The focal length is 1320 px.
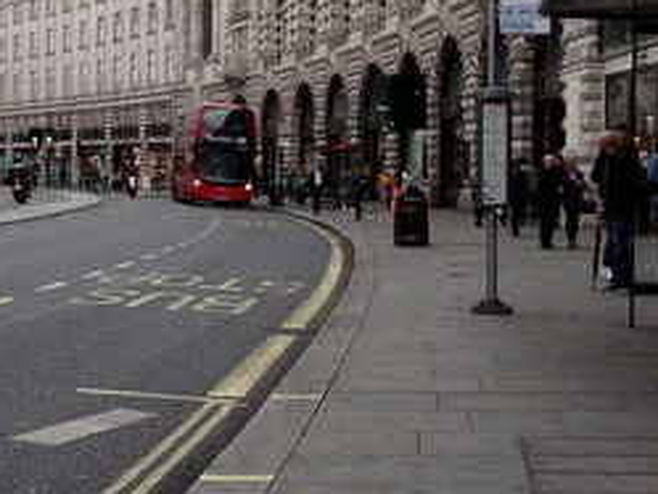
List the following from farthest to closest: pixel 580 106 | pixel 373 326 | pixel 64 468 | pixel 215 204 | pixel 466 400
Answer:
pixel 215 204
pixel 580 106
pixel 373 326
pixel 466 400
pixel 64 468

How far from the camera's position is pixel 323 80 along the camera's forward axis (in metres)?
58.8

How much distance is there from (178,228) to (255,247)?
610cm

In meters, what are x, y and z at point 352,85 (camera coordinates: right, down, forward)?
(0.98, -6.68, 54.47)

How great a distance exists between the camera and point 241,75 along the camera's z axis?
7076 cm

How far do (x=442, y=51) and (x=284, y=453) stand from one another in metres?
38.8

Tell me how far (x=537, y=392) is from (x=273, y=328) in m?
3.71

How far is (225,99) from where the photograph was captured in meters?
73.6

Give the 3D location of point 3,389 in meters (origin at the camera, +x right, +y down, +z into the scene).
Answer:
(-1.78, 0.78, 7.23)

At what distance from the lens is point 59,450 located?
5.78 m

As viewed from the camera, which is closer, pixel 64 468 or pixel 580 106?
pixel 64 468

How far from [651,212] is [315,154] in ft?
166

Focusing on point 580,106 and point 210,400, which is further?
point 580,106

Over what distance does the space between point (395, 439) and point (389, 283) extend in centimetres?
850

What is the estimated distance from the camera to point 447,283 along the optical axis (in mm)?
14352

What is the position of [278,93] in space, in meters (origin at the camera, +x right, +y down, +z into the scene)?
(-2.50, -7.64, 65.42)

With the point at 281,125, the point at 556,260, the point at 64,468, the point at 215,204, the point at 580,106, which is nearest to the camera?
the point at 64,468

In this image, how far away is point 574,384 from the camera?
741cm

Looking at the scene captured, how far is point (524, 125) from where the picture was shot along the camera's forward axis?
35.3 m

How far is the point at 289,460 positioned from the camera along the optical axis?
17.4 feet

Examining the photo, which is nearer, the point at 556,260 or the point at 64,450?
the point at 64,450

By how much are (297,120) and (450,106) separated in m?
21.2

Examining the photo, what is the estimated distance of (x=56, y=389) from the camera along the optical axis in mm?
7315
